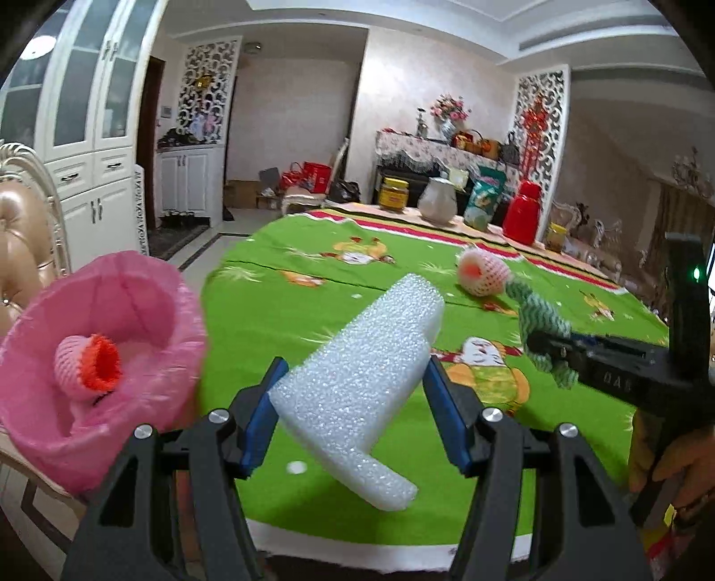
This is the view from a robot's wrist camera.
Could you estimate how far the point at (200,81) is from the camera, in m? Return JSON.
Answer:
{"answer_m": 2.179}
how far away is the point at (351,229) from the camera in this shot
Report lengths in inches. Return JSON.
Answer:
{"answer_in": 24.1}
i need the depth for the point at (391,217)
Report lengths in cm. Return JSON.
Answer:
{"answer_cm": 80.5}
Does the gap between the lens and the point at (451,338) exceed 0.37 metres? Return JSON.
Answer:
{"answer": false}
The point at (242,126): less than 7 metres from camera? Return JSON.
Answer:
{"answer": true}
